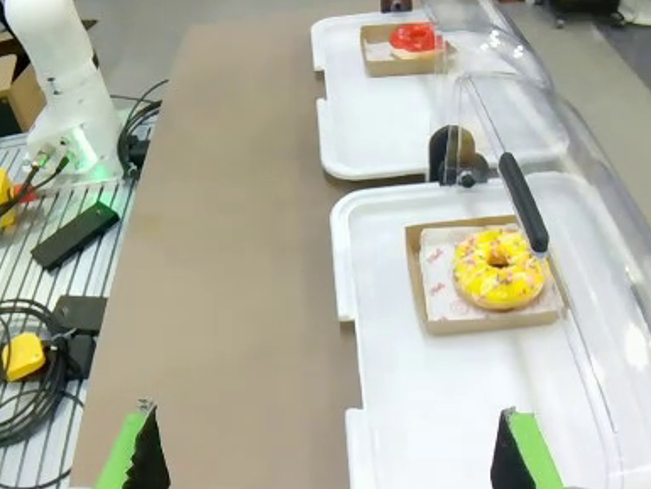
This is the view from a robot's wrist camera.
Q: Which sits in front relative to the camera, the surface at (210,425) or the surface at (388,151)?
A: surface at (210,425)
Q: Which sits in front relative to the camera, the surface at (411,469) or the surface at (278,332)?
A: surface at (411,469)
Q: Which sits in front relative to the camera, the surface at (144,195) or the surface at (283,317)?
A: surface at (283,317)
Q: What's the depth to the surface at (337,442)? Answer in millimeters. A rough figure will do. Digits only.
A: 507
